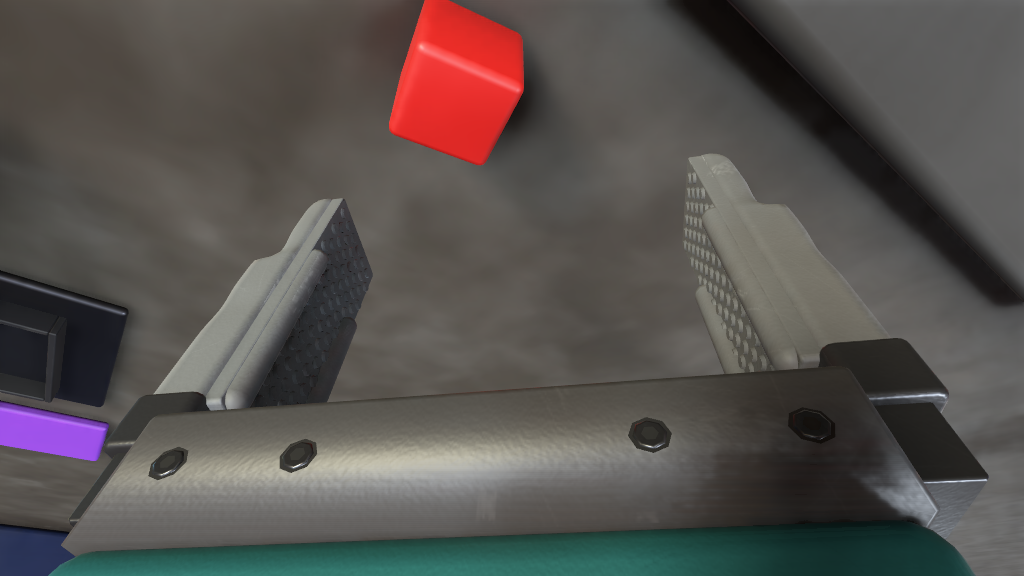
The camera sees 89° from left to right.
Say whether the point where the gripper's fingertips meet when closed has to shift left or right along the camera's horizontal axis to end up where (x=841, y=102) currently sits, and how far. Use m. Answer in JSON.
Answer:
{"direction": "right", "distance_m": 0.100}

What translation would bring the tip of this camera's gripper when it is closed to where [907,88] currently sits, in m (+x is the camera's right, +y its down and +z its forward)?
(0.115, -0.039, 0.001)

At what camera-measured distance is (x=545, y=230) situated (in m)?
0.258

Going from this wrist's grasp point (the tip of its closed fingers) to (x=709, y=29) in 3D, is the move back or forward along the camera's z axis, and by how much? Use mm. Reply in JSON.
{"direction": "forward", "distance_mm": 27}

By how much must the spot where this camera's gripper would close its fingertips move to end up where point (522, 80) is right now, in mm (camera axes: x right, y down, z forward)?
(2, -45, 10)

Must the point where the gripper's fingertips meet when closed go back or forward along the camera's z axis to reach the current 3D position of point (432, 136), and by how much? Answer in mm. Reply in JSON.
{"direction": "forward", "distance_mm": 20}

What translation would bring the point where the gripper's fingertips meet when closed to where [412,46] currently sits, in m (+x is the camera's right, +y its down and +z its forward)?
(-0.032, -0.055, 0.010)

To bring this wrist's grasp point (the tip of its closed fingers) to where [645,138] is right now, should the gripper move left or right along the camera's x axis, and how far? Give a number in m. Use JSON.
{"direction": "right", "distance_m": 0.054}

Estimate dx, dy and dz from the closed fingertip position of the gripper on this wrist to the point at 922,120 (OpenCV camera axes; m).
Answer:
(0.126, -0.032, 0.010)

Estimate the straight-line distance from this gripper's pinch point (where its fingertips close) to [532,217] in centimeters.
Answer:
10.0

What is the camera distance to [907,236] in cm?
26.2

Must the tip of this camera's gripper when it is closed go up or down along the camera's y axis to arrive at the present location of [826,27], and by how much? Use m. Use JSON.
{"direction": "up", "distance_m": 0.050}

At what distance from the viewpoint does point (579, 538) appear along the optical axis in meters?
0.052

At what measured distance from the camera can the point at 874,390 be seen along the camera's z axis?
0.070 meters

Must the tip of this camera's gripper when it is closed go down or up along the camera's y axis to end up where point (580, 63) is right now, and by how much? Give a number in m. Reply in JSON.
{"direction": "up", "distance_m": 0.062}

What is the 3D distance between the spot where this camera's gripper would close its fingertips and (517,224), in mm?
103

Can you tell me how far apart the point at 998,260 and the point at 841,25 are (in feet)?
0.495

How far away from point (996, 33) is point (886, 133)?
3.4 centimetres

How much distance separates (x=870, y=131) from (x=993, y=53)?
33mm

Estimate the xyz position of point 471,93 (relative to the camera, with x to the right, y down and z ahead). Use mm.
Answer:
(-12, -60, 160)
